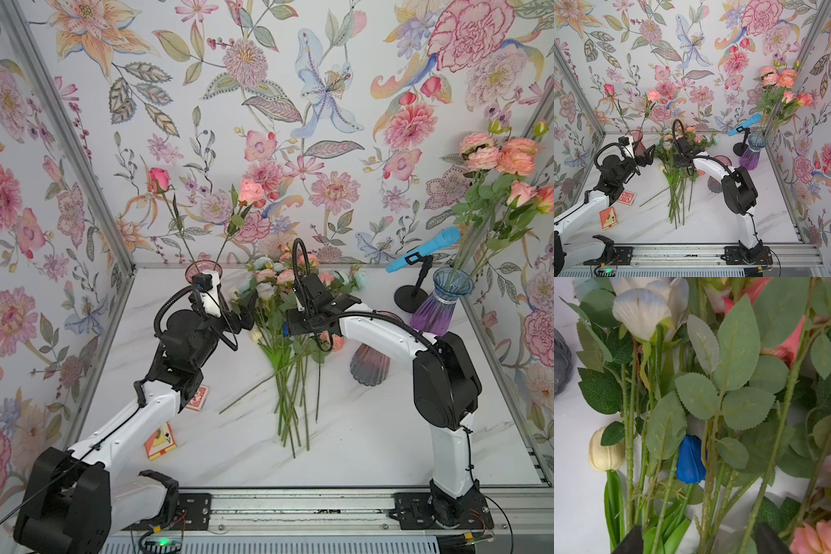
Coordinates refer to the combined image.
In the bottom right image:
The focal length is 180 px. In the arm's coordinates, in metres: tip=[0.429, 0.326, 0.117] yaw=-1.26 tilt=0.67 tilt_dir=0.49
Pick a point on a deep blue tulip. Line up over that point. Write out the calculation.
Deep blue tulip: pixel (691, 458)
Where the gripper would land: (710, 512)
Gap right in the image ≈ -0.016 m
Gap up in the image ≈ 0.042 m
Image right, in the arm's axes = (cos(yaw), sin(yaw)) = (cos(-1.26), sin(-1.26)) = (0.306, -0.952)
Image up, in the arm's axes = (-sin(yaw), cos(yaw)) = (0.952, 0.306)
Move = gap right × image right + gap up × image up = -0.016 × (0.306, -0.952) + 0.042 × (0.952, 0.306) = (0.035, 0.028) m
Goal = tip + move = (0.429, 0.326) + (0.035, 0.028) = (0.464, 0.354) m
Length of the move = √(0.035² + 0.028²) = 0.045 m
Lined up already (within 0.02 m)? 0.045 ≥ 0.02, so no
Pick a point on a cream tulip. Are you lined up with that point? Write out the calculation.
Cream tulip: pixel (605, 453)
Where the gripper would land: (710, 512)
Gap right in the image ≈ -0.101 m
Gap up in the image ≈ 0.047 m
Image right, in the arm's axes = (cos(yaw), sin(yaw)) = (cos(-1.26), sin(-1.26)) = (0.306, -0.952)
Image up, in the arm's axes = (-sin(yaw), cos(yaw)) = (0.952, 0.306)
Move = gap right × image right + gap up × image up = -0.101 × (0.306, -0.952) + 0.047 × (0.952, 0.306) = (0.014, 0.111) m
Goal = tip + move = (0.429, 0.326) + (0.014, 0.111) = (0.443, 0.437) m
Length of the move = √(0.014² + 0.111²) = 0.112 m
Lined up (within 0.02 m)? 0.112 ≥ 0.02, so no
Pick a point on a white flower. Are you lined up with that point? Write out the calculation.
White flower: pixel (646, 305)
Where the gripper would land: (710, 512)
Gap right in the image ≈ -0.041 m
Gap up in the image ≈ 0.142 m
Image right, in the arm's axes = (cos(yaw), sin(yaw)) = (cos(-1.26), sin(-1.26)) = (0.306, -0.952)
Image up, in the arm's axes = (-sin(yaw), cos(yaw)) = (0.952, 0.306)
Move = gap right × image right + gap up × image up = -0.041 × (0.306, -0.952) + 0.142 × (0.952, 0.306) = (0.123, 0.082) m
Goal = tip + move = (0.429, 0.326) + (0.123, 0.082) = (0.552, 0.408) m
Length of the move = √(0.123² + 0.082²) = 0.148 m
Lined up (within 0.02 m)? 0.148 ≥ 0.02, so no
